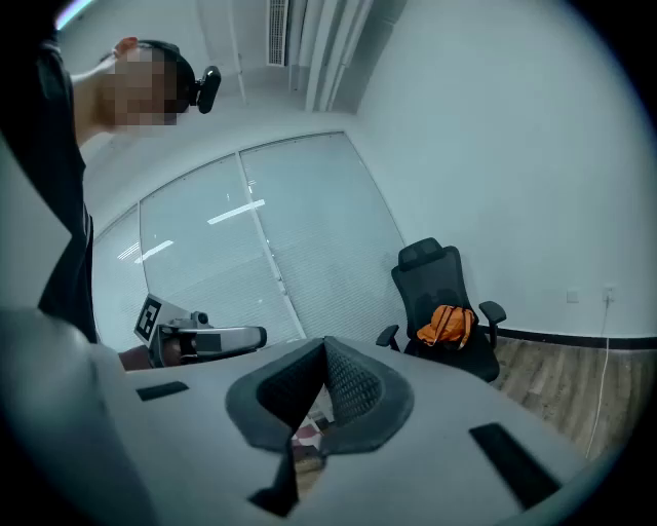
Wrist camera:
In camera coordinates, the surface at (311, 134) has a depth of 126.9 cm.
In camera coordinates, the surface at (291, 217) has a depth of 113.0 cm.
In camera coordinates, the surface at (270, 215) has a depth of 109.9 cm.
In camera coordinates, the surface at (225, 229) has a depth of 101.0 cm.
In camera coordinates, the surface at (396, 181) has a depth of 119.6 cm.
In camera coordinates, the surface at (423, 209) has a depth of 107.1 cm.
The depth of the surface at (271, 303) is 101.6 cm.
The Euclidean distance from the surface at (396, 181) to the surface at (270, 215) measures 109.0 cm.
